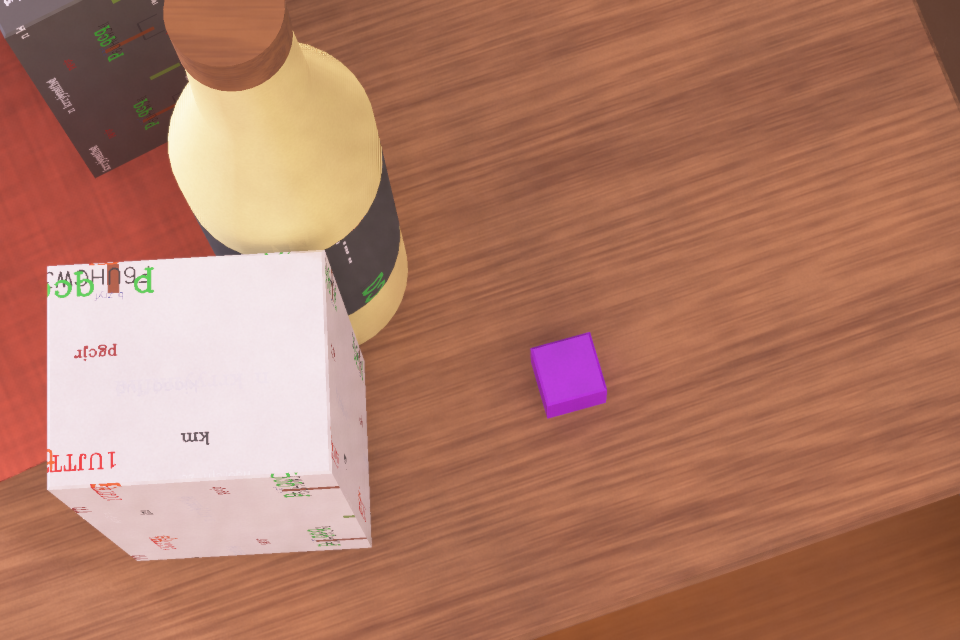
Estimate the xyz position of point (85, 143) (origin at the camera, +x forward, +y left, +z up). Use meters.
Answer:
(0.733, 0.134, 0.060)

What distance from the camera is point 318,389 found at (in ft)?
1.980

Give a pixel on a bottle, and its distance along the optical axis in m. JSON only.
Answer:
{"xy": [283, 151], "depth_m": 0.583}

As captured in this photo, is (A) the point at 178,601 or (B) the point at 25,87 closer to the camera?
(A) the point at 178,601

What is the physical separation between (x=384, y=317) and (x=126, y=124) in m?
0.110

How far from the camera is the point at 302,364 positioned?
606 mm

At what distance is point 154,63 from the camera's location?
2.308 feet

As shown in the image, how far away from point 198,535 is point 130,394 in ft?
0.307

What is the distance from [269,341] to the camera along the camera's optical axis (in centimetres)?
60.8

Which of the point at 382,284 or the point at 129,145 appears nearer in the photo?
the point at 382,284

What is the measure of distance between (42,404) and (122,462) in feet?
0.503

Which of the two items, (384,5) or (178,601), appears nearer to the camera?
(178,601)

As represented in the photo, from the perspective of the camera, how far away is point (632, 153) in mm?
762

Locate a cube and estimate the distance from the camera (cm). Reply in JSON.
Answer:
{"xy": [568, 375], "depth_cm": 72.0}

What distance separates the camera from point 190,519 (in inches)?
25.84

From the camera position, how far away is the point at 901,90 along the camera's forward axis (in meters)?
0.764

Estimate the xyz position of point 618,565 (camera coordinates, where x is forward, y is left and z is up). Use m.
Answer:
(0.724, -0.047, -0.082)

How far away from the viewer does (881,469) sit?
28.73 inches

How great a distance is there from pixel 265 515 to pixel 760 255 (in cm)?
20.5
